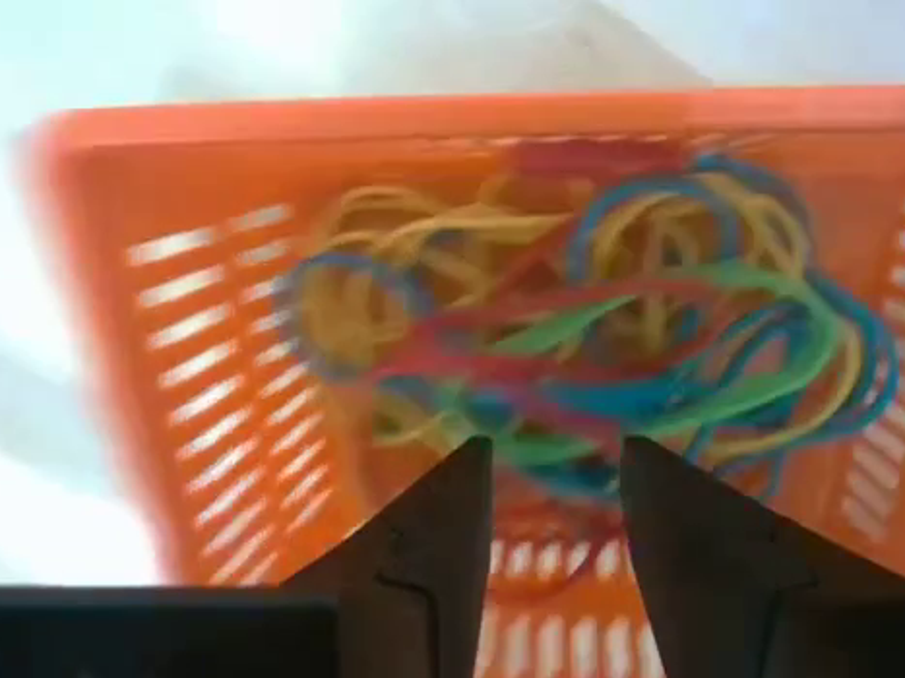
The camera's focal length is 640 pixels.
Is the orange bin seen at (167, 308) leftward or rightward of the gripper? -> That's left.
